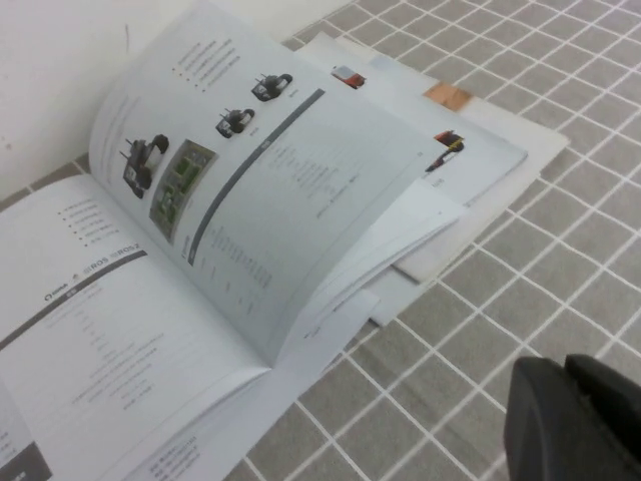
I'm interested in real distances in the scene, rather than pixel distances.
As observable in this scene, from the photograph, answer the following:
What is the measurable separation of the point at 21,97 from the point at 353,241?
0.321 metres

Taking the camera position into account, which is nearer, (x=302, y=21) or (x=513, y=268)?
(x=513, y=268)

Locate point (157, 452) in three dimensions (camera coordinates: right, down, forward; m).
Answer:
(-0.103, 0.133, 0.397)

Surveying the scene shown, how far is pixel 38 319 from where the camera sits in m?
0.469

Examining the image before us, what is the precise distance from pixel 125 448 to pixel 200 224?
17.3cm

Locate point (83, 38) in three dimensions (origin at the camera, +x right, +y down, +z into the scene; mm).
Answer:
(-205, -185, 537)

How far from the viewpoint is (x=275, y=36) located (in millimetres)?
712

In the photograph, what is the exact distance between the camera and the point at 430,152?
449mm

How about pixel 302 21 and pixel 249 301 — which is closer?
pixel 249 301

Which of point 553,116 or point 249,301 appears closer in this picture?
point 249,301

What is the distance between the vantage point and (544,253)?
19.45 inches

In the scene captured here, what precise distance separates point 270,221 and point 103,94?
24.6 centimetres

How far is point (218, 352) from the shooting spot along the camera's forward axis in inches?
17.25

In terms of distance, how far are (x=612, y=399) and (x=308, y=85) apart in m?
0.440

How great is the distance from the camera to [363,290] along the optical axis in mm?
473

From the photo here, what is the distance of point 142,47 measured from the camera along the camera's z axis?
58.6 centimetres

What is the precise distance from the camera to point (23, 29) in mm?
492

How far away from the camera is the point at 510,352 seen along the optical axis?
43.4 centimetres

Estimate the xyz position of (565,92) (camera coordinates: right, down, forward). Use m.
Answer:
(0.260, -0.163, 0.636)

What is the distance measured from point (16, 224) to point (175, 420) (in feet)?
0.825

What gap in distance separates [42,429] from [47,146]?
0.277 metres
